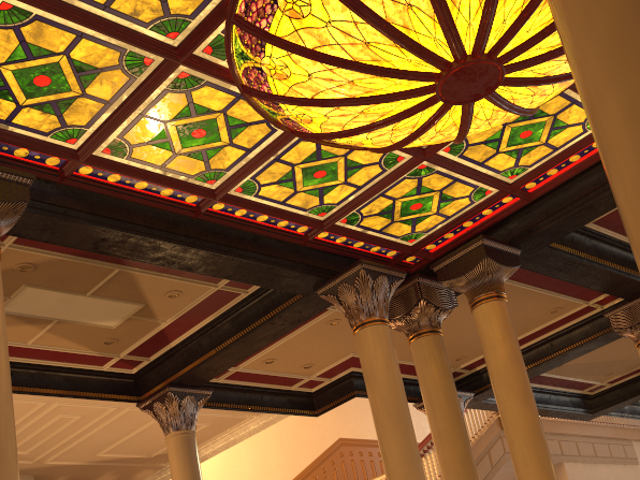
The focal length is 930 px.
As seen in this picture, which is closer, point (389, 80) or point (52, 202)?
point (389, 80)

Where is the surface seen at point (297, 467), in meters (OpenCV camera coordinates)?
(-0.39, 4.71, 18.95)

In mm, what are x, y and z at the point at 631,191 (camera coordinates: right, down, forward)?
(606, -92, 1831)

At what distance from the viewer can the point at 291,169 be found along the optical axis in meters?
7.78

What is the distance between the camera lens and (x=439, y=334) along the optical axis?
945 cm

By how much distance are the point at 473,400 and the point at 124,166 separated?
8.29 metres

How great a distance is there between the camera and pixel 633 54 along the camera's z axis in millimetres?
1867

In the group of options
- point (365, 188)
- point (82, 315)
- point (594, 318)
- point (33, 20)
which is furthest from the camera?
point (594, 318)

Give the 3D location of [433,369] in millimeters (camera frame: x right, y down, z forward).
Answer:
(1155, 1297, 9229)

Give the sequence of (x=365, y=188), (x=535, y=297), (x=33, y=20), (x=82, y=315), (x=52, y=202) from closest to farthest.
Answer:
(x=33, y=20) → (x=52, y=202) → (x=365, y=188) → (x=82, y=315) → (x=535, y=297)

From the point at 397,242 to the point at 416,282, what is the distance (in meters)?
0.46

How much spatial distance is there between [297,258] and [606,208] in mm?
2972

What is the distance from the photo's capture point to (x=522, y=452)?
27.1ft

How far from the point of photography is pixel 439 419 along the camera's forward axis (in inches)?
355

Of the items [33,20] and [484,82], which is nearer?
[33,20]

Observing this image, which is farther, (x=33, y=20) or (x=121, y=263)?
(x=121, y=263)

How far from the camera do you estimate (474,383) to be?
45.3 ft

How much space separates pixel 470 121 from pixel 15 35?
3047mm

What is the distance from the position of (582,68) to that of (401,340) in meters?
10.1

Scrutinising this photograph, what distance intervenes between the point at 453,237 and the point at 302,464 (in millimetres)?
10770

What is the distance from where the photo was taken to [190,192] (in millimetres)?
7675

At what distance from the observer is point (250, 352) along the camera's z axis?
10.4 metres

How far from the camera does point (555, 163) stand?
850 cm
